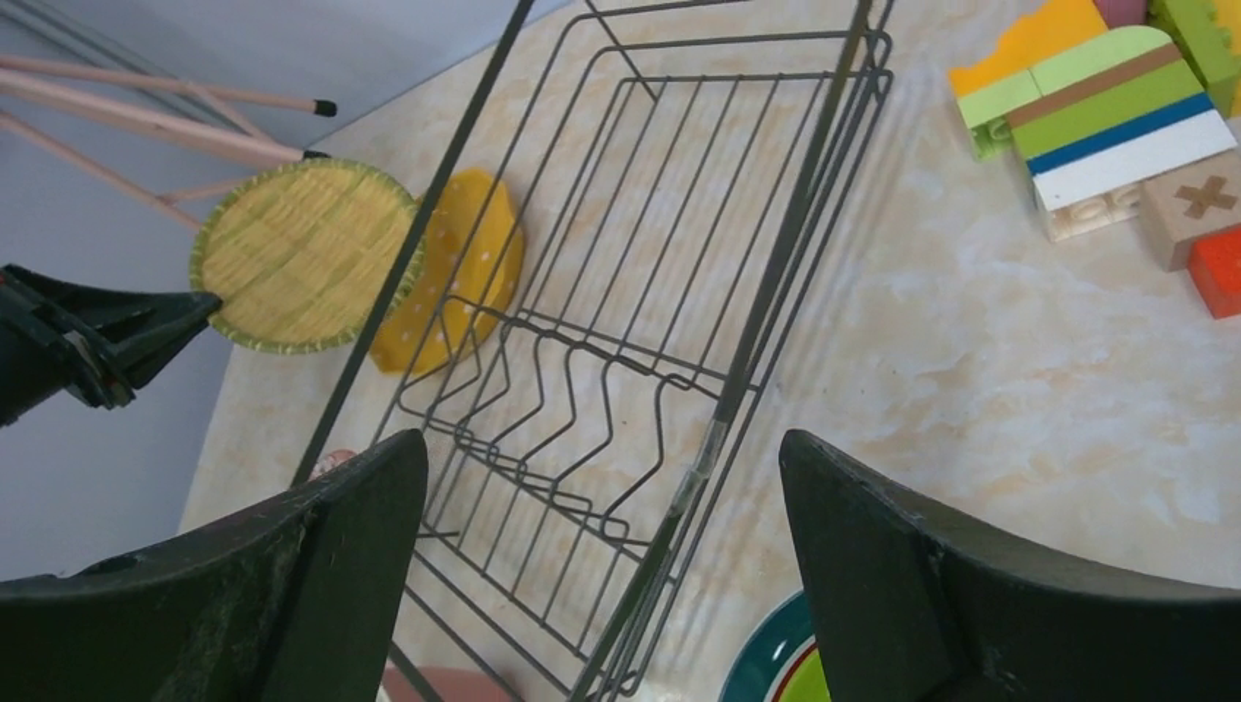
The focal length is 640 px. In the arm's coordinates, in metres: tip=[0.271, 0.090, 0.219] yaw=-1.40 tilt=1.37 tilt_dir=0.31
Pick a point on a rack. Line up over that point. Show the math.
Rack: pixel (653, 161)
Spot straight below the gripper: (857, 555)
Error right in the picture ~ -0.097 m
Error up in the picture ~ 0.288 m
Picture right, in the arm's axes = (cos(yaw), sin(yaw)) = (cos(-1.40), sin(-1.40)) = (0.170, -0.985)
Picture up, in the arm's axes = (-sin(yaw), cos(yaw)) = (0.985, 0.170)
Move = error right * picture right + error up * picture up = -0.097 * (0.170, -0.985) + 0.288 * (0.985, 0.170) = (0.267, 0.145) m
New position = tip + move = (0.271, 0.090) + (0.267, 0.145) = (0.538, 0.235) m
Length of the move = sqrt(0.267**2 + 0.145**2) = 0.304 m
Lined up before moving (within 0.02 m)? 0.304 >= 0.02, so no
